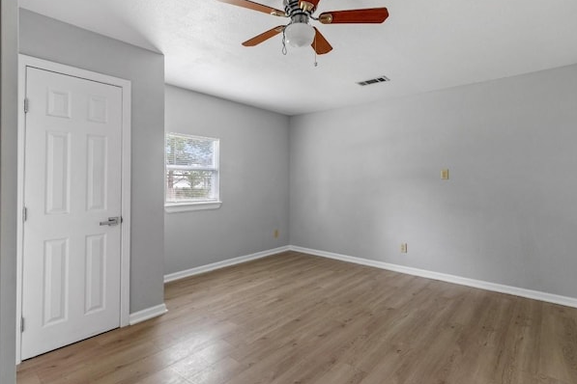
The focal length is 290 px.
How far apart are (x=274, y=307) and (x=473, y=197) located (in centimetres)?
281

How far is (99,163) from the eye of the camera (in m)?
2.47

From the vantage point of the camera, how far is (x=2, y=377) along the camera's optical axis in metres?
0.66

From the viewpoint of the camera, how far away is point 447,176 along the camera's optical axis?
3.90 metres

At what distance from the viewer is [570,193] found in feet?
10.4

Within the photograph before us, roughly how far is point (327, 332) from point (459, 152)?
285cm

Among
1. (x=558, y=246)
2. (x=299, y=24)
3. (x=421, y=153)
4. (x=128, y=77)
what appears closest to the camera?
(x=299, y=24)

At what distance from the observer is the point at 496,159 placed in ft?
11.7

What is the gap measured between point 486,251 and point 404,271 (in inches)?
42.2

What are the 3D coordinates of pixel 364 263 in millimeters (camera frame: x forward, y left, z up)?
(4658, -1216, -1147)

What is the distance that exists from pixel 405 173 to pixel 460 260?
4.48ft

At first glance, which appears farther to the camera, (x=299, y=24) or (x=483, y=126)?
(x=483, y=126)

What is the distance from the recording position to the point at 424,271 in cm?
408

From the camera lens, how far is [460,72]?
336cm

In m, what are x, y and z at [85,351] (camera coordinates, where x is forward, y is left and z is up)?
(2.22, 1.56, -1.23)

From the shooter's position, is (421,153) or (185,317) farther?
(421,153)

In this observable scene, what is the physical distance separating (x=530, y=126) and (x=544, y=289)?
184 cm

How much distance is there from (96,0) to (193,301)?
280 cm

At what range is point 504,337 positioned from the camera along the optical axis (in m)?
2.49

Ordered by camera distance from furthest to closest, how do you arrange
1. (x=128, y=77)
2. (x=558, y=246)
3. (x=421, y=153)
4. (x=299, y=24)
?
(x=421, y=153) > (x=558, y=246) > (x=128, y=77) > (x=299, y=24)

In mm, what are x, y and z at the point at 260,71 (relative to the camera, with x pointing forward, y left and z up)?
(3351, 324, 1388)

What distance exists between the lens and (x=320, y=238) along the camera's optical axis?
17.2 ft

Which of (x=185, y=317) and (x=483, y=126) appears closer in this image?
(x=185, y=317)
